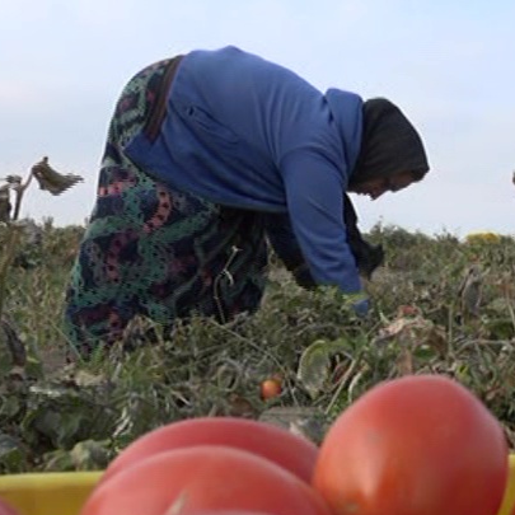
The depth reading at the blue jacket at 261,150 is 15.9 ft.
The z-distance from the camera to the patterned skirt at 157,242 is 16.2 ft.
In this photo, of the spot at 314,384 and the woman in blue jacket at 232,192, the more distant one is the woman in blue jacket at 232,192.
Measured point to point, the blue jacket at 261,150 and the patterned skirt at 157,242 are 1.2 ft apart.
